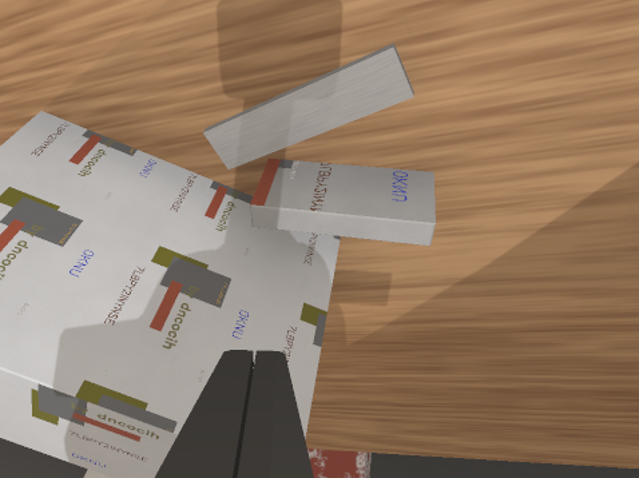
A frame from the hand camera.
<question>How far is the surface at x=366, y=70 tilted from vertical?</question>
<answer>90°</answer>
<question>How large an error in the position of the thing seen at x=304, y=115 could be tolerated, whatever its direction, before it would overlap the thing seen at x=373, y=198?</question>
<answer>0.2 inches</answer>
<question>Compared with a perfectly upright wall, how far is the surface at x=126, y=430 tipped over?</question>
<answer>90°</answer>
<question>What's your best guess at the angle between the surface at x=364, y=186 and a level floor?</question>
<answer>90°</answer>
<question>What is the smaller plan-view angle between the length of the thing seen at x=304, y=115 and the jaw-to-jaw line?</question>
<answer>29°</answer>
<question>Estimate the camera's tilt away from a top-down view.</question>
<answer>42°</answer>
